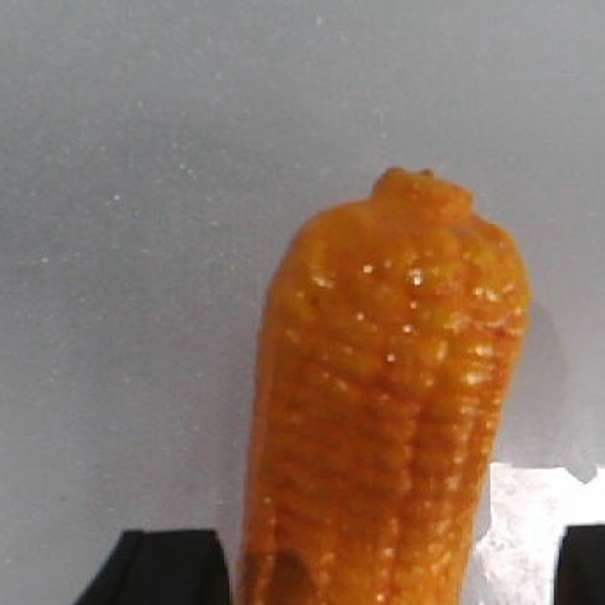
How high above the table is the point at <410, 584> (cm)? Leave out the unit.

3.8

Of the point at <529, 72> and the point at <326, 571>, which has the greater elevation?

point at <326, 571>

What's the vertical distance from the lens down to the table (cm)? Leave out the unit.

17.4

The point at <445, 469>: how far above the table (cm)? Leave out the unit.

4.0

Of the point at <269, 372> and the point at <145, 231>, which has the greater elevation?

point at <269, 372>

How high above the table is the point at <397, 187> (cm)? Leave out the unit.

3.6

